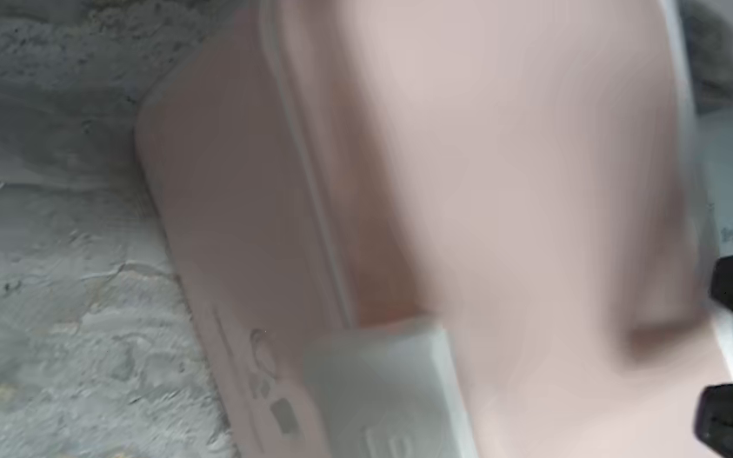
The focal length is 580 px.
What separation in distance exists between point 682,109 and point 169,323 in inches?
8.25

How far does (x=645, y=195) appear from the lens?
0.18 meters

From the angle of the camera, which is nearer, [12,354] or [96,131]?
[12,354]

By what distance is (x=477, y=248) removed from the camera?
137 millimetres

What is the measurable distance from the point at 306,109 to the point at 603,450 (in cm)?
11.9

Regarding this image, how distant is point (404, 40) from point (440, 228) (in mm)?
39

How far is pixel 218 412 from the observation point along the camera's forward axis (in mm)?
252

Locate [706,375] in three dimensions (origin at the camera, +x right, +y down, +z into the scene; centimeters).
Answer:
(12.5, 5.0, 19.4)

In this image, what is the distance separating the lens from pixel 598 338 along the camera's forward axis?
0.16 meters

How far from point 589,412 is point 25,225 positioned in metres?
0.20

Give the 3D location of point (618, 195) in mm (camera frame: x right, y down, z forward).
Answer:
(78, -10, 170)

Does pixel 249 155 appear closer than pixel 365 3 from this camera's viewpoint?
No

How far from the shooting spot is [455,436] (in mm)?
128

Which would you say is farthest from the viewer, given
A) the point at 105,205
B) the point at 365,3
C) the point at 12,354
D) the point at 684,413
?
the point at 105,205

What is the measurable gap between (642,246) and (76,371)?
201 millimetres

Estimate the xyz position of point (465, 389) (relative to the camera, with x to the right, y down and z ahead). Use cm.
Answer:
(2.3, 3.5, 13.0)

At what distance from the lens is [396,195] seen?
0.13 meters

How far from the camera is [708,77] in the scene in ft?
1.86

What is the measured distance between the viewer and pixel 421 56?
0.13m

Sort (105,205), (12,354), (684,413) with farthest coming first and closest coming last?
1. (105,205)
2. (12,354)
3. (684,413)

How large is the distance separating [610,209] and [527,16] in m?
0.06

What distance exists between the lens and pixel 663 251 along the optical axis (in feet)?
0.60

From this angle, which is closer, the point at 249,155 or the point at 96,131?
the point at 249,155
